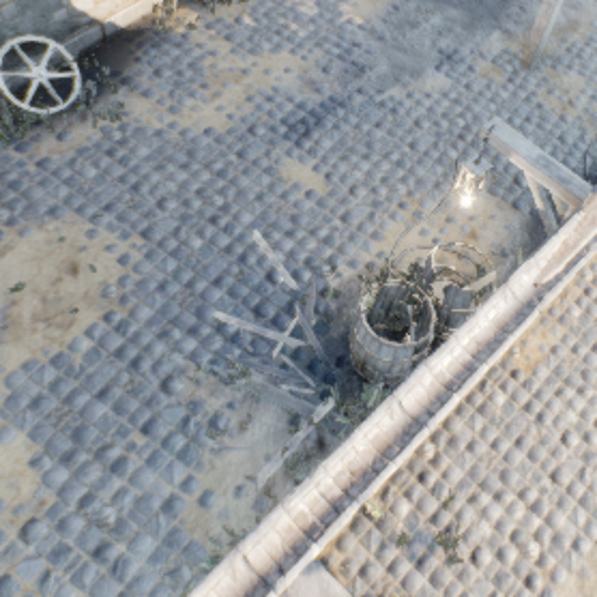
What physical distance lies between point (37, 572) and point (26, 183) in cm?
523

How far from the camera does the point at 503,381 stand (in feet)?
18.3

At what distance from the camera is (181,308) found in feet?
31.3

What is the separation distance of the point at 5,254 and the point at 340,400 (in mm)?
4838

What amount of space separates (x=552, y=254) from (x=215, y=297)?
4.89 metres

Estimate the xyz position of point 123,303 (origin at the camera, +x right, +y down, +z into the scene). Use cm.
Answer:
(-217, 0, 955)

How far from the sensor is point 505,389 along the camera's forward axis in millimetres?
5530

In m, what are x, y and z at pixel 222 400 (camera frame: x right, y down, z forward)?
(-0.84, 1.19, 8.92)

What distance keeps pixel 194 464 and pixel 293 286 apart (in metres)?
2.63

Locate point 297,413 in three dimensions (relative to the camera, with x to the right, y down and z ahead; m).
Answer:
(0.06, 1.36, 8.84)

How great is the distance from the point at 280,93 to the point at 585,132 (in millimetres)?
5565

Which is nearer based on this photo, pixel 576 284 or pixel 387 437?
pixel 387 437

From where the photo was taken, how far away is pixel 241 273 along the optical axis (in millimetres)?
9851

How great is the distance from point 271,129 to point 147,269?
317 centimetres

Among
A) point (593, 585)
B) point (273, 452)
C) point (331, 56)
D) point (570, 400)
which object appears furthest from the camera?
point (331, 56)

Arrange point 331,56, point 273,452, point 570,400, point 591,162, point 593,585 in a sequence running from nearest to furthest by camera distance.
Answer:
point 593,585 → point 570,400 → point 273,452 → point 591,162 → point 331,56

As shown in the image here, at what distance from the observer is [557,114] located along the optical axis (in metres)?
11.9

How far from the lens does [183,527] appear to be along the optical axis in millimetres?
8188

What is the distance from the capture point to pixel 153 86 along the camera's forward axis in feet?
38.1

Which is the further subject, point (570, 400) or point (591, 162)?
point (591, 162)

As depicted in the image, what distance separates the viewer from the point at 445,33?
42.2 ft

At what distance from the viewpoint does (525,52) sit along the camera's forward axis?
40.3 feet

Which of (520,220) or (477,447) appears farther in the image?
(520,220)
